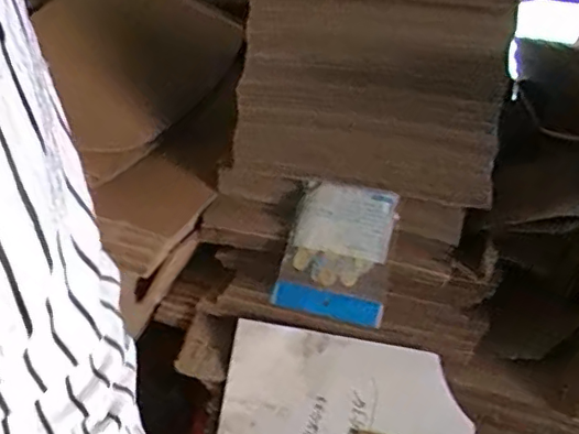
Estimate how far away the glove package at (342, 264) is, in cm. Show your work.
Edge pixels: (355, 185), (324, 317)
True size ≈ 17.4 cm
Size in pixels = √((355 − 324)² + (317 − 185)²) = 136 px
Focal length ≈ 620 px
Depth = focal length × true size ÷ size in pixels = 620 × 17.4 ÷ 136 = 79.3 cm
